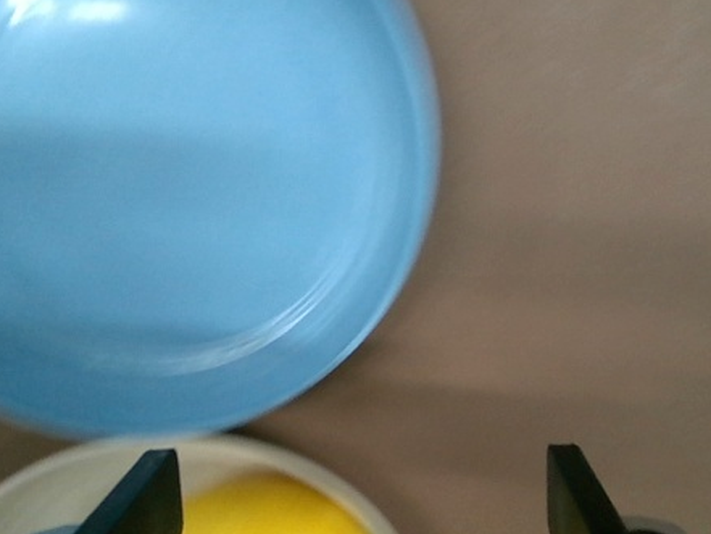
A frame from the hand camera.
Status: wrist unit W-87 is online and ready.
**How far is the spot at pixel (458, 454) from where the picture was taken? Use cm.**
25.5

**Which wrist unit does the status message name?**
W-87

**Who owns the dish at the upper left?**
I can't tell who owns it from the photo.

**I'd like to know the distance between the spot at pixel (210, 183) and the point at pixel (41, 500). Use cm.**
14.8

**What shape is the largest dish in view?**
It looks round, though part of it is cut off by the edge of the photo.

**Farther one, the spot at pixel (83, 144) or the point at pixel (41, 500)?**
point at pixel (41, 500)

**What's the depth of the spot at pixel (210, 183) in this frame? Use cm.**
22.4

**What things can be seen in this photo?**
There is a blue plate, a pale dish with something yellow in it, a brownish surface, and two dark gripper fingers.

